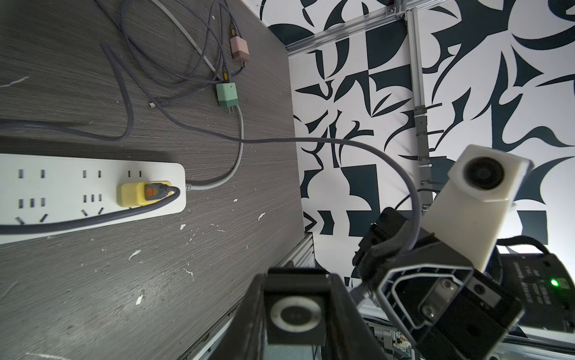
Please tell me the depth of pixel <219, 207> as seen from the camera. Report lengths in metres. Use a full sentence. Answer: The distance from the camera to pixel <219, 207> is 0.425 metres.
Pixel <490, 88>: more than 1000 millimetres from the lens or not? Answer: No.
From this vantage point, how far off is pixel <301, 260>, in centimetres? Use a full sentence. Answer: In camera coordinates, pixel <301, 260> has a depth of 75.6 centimetres.
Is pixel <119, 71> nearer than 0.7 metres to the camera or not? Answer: Yes.
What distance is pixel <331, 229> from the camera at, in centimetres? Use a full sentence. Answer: The depth of pixel <331, 229> is 85.0 centimetres.
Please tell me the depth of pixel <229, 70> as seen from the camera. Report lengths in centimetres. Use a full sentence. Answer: In camera coordinates, pixel <229, 70> has a depth of 48.2 centimetres.
